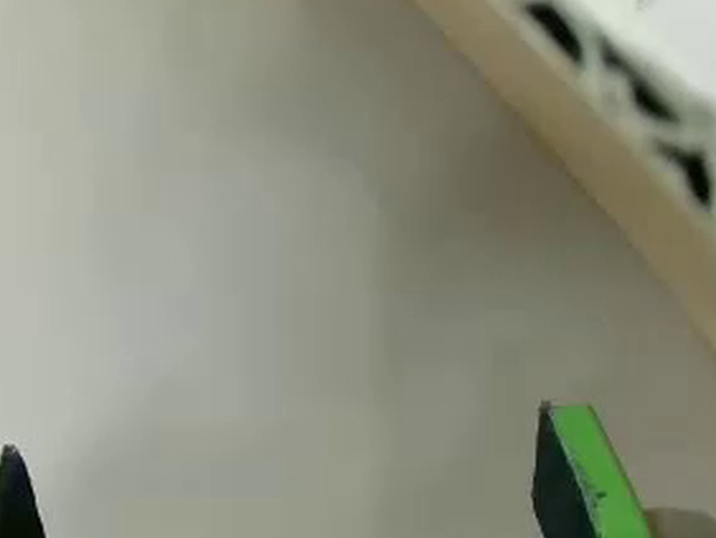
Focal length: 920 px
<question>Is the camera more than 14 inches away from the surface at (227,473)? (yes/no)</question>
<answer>No</answer>
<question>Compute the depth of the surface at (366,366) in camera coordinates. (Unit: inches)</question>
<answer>9.7 inches</answer>
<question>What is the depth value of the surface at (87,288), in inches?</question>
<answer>9.9 inches</answer>
